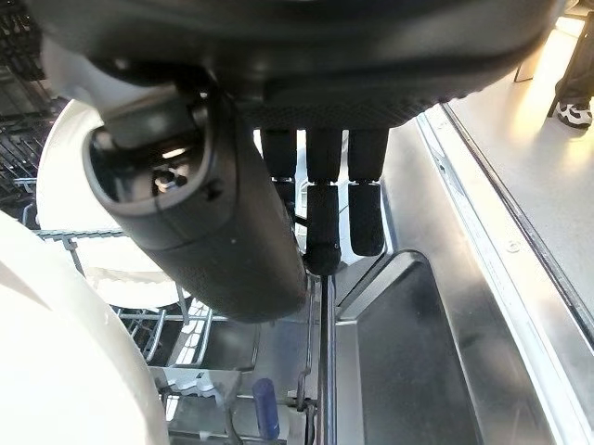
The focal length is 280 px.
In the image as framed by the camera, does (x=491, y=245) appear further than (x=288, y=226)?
Yes

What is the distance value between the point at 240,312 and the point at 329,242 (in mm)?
64

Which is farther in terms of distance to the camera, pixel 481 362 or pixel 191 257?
pixel 481 362

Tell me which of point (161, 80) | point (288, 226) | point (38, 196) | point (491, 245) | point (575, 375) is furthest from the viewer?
point (38, 196)

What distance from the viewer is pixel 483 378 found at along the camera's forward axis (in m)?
0.147

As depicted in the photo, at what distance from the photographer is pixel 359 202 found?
0.141m

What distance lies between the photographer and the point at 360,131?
12.1cm

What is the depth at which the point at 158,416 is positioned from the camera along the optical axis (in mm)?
109

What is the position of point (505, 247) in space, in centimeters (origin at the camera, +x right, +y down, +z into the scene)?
(12.6, 0.9, 16.8)

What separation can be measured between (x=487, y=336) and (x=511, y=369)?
1.9 centimetres

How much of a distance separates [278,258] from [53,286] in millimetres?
75

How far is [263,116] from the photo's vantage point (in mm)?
70

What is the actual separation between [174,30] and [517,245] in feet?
0.645

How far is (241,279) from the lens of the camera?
0.071 metres

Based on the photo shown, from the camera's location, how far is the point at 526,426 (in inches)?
4.86

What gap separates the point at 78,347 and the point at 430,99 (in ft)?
0.418

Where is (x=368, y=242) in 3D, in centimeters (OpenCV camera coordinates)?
(3.7, 0.5, 14.3)

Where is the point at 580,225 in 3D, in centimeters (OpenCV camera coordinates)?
(96.3, -2.1, 93.9)

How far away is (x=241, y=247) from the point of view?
6.2 cm

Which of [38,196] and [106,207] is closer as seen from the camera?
[106,207]

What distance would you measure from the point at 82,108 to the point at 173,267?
275 mm

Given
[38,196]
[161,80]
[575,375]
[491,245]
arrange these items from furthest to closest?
1. [38,196]
2. [491,245]
3. [575,375]
4. [161,80]

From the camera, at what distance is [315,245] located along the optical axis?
0.134 meters
